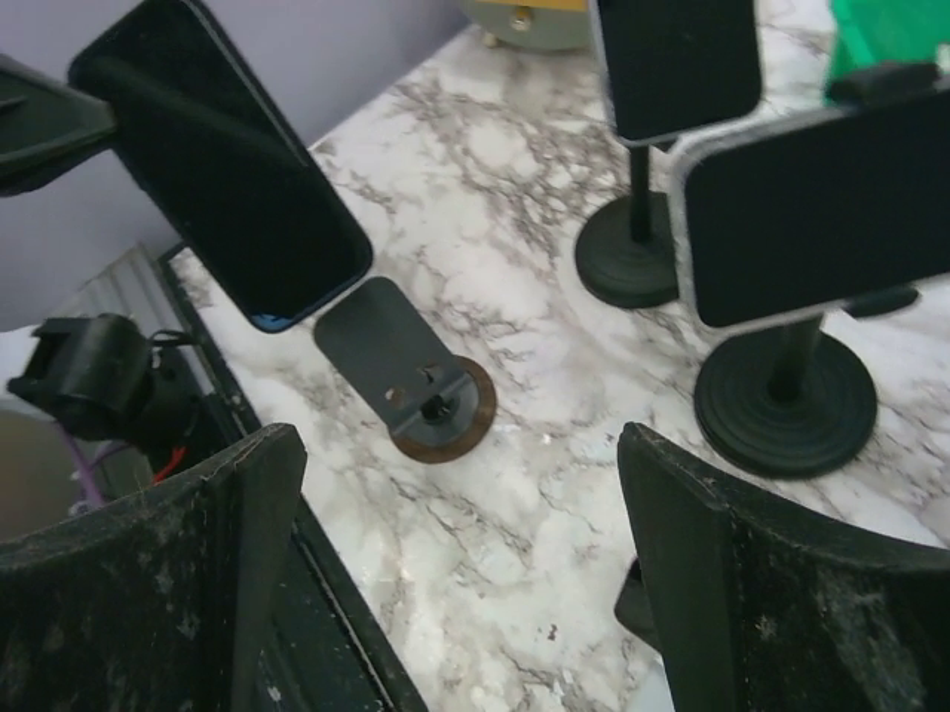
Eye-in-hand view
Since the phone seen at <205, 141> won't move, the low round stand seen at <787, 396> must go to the left in the image to meet it.
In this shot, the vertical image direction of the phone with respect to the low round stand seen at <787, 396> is up.
